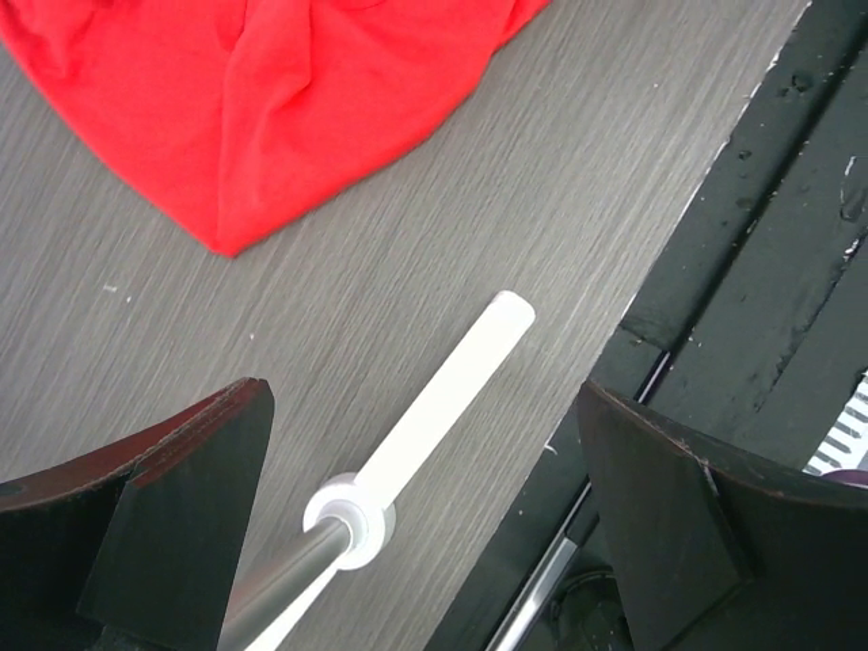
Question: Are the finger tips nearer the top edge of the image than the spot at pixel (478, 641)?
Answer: Yes.

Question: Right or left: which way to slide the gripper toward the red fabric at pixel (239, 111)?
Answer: Looks like left.

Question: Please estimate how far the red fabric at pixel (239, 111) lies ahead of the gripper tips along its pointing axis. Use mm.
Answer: Close to 264mm.

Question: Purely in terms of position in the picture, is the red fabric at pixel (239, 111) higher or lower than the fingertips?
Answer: The red fabric at pixel (239, 111) is higher in the picture.

